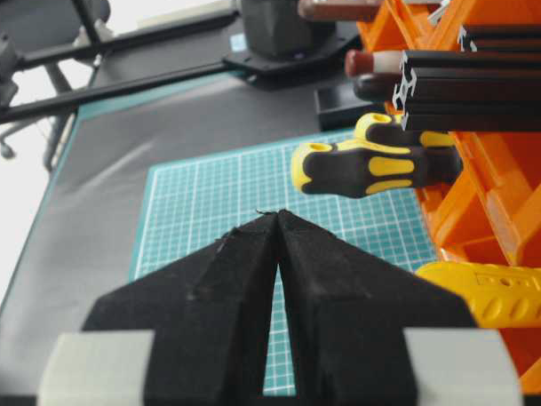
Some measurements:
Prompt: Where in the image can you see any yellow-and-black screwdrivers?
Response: [377, 169]

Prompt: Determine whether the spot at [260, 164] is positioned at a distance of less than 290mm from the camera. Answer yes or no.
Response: no

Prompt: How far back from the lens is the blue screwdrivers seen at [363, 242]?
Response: I don't see any blue screwdrivers in this image.

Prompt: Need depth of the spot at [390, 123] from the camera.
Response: Around 320mm.

